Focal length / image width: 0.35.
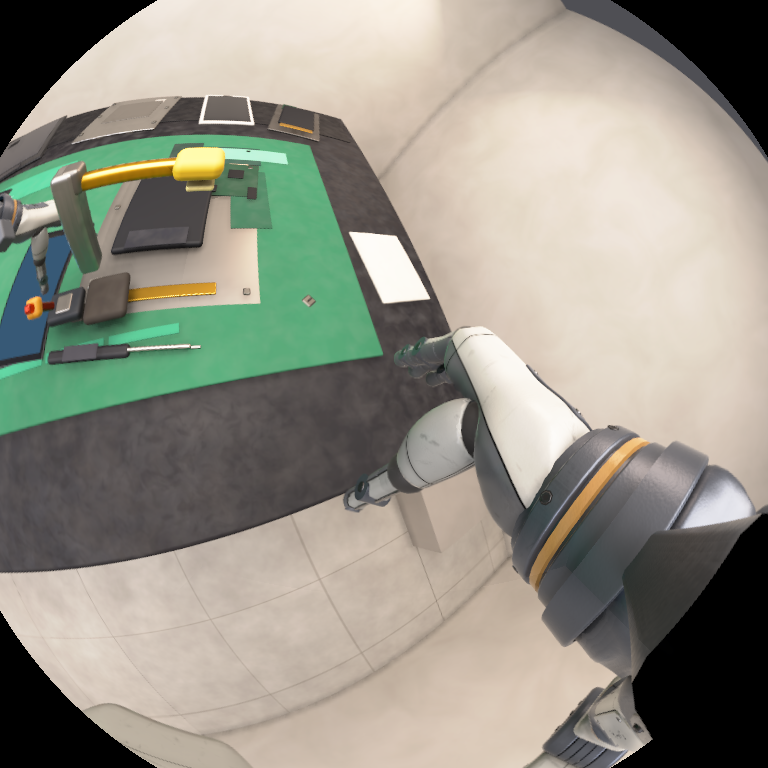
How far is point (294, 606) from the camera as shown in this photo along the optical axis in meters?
0.85

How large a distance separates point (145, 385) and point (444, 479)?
0.45 metres

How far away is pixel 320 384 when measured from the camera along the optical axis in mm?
488

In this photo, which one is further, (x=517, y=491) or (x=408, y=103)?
(x=408, y=103)

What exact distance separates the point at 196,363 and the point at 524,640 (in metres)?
1.74

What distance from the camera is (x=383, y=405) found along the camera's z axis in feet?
1.81

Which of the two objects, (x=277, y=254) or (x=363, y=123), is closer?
(x=277, y=254)

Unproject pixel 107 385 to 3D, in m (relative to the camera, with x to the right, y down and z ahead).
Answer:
(-0.435, 0.002, 0.262)

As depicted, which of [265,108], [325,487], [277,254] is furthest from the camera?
[265,108]

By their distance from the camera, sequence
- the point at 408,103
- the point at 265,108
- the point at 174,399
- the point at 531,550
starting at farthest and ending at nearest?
1. the point at 408,103
2. the point at 265,108
3. the point at 174,399
4. the point at 531,550

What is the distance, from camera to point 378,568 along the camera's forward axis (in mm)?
1121

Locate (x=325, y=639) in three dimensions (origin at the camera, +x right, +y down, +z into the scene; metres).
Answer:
(-0.278, 1.214, 0.844)

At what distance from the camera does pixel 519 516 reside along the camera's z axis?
0.06 metres

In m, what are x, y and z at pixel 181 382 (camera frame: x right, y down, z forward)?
(-0.320, -0.002, 0.342)

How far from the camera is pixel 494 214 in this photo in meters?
1.31

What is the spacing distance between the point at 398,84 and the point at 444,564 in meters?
3.17

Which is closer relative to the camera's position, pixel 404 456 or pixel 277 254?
pixel 404 456

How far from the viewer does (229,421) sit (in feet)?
1.24

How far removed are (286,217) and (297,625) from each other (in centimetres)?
152.7

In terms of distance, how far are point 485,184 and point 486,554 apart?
246.1cm

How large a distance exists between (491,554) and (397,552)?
855mm

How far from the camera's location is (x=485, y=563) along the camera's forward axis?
149.6 centimetres

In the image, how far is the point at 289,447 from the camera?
16.61 inches
